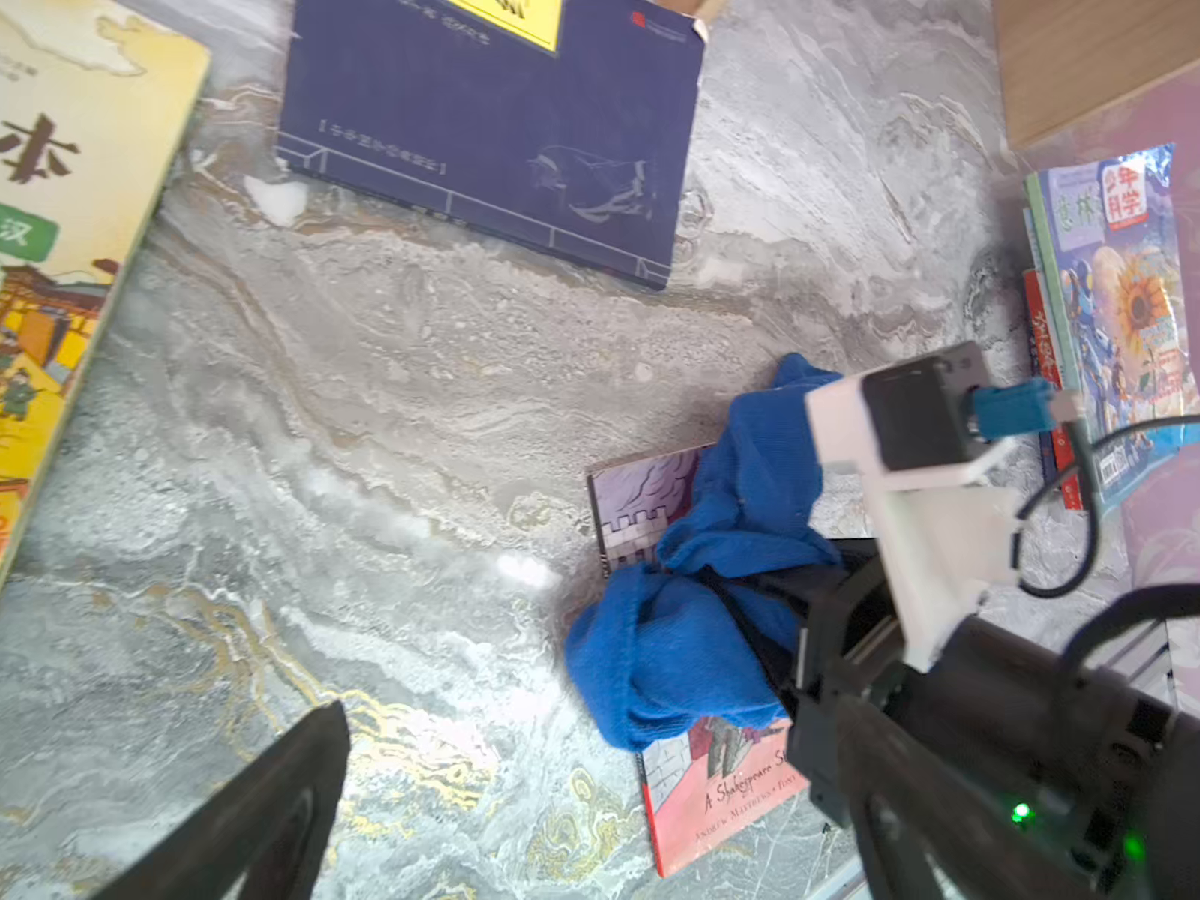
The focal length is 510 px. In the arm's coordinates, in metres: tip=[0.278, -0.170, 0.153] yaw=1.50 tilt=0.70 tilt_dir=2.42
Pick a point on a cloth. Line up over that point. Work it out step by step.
Cloth: at (679, 648)
Going straight down, the gripper lands at: (443, 588)
Gap right in the picture ≈ 0.095 m
Gap up in the picture ≈ -0.026 m
Picture right, in the arm's axes = (cos(yaw), sin(yaw)) = (cos(1.50), sin(1.50)) = (0.071, 0.997)
Picture up, in the arm's axes = (-sin(yaw), cos(yaw)) = (-0.997, 0.071)
Move = gap right * picture right + gap up * picture up = 0.095 * (0.071, 0.997) + (-0.026) * (-0.997, 0.071) = (0.033, 0.093) m
Goal = tip + move = (0.278, -0.170) + (0.033, 0.093) = (0.311, -0.077) m
Distance to move = sqrt(0.033^2 + 0.093^2) = 0.099 m
Lined up before moving (within 0.02 m)? 0.099 >= 0.02, so no
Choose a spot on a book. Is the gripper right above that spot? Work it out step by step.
Book: at (725, 780)
Going straight down, the gripper lands at: (443, 588)
Gap right in the picture ≈ 0.154 m
Gap up in the picture ≈ -0.112 m
Picture right, in the arm's axes = (cos(yaw), sin(yaw)) = (cos(1.50), sin(1.50)) = (0.071, 0.997)
Picture up, in the arm's axes = (-sin(yaw), cos(yaw)) = (-0.997, 0.071)
Move = gap right * picture right + gap up * picture up = 0.154 * (0.071, 0.997) + (-0.112) * (-0.997, 0.071) = (0.123, 0.146) m
Goal = tip + move = (0.278, -0.170) + (0.123, 0.146) = (0.401, -0.024) m
Distance to move = sqrt(0.123^2 + 0.146^2) = 0.191 m
Lined up (within 0.02 m)? 0.191 >= 0.02, so no
